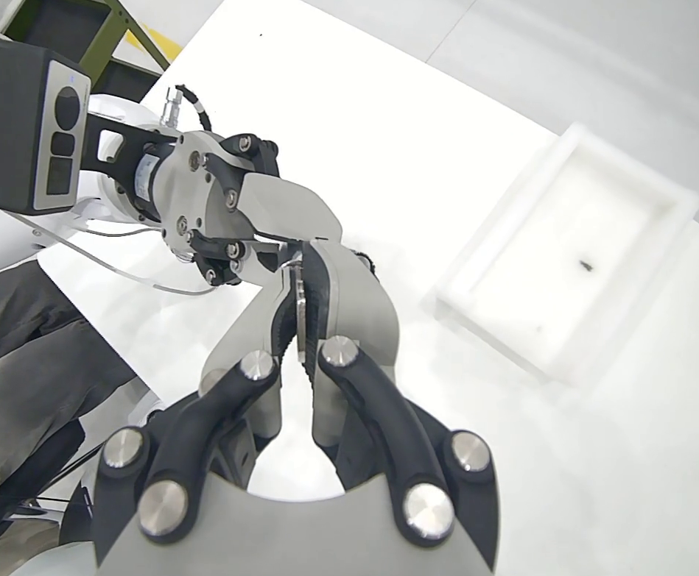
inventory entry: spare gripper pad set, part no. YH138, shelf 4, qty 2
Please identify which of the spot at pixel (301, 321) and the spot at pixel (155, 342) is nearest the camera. spot at pixel (301, 321)
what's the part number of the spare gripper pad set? the part number is YH138.
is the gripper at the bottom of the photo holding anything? yes, it seems to have a thin, flat, silvery piece between its fingers.
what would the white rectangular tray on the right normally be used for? it's normally used for holding or sorting small items so they stay in one place.
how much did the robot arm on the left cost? can't tell from the photo
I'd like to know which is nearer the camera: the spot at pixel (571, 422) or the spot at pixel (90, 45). spot at pixel (571, 422)
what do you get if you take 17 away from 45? 28
